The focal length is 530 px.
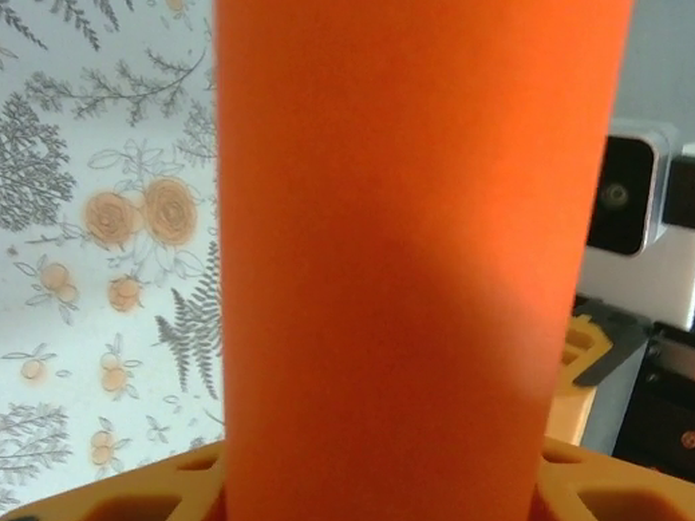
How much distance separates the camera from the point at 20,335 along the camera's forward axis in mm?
233

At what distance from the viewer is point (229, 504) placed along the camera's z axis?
69mm

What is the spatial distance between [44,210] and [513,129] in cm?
25.1

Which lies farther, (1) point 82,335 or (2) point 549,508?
(1) point 82,335

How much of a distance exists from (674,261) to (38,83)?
0.902ft

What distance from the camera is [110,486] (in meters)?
0.073

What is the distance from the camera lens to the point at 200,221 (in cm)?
33.2

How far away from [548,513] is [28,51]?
0.277 metres

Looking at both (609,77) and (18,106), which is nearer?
(609,77)

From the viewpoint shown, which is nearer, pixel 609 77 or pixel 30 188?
pixel 609 77

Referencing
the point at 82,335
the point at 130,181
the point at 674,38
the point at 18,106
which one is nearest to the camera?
the point at 18,106

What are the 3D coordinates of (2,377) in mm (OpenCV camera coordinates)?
(-145, 49, 225)

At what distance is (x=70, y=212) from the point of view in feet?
0.841

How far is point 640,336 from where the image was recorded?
15.5cm

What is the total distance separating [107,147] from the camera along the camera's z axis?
27.6 centimetres

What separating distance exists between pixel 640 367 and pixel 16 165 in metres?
0.263

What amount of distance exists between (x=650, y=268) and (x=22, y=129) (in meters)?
0.263

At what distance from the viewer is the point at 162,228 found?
0.306m

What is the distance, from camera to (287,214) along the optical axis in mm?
52

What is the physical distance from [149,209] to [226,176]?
0.263m

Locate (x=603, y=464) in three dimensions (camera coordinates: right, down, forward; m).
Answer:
(0.037, 0.030, 0.075)

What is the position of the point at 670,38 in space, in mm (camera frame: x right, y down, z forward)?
(398, -274, 630)

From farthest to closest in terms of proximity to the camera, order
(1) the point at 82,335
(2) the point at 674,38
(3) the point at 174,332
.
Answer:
(2) the point at 674,38 > (3) the point at 174,332 > (1) the point at 82,335
